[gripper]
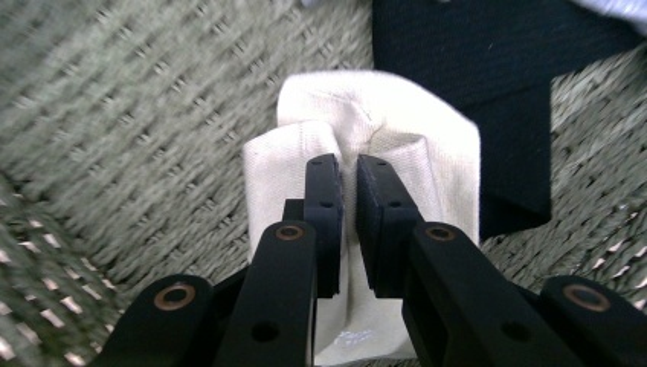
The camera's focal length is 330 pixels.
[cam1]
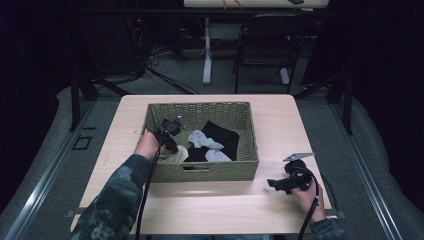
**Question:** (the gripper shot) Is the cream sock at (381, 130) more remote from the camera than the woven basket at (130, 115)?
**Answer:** no

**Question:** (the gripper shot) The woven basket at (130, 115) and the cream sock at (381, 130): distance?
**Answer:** approximately 10.7cm

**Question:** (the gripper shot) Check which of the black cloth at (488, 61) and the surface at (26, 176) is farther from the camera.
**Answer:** the surface at (26, 176)

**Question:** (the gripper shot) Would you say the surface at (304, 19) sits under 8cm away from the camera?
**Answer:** no

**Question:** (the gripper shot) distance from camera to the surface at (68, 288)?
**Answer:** approximately 12.3cm

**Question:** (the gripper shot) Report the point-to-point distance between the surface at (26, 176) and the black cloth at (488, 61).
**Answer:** approximately 19.3cm

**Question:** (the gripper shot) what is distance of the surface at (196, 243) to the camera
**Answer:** approximately 14.6cm

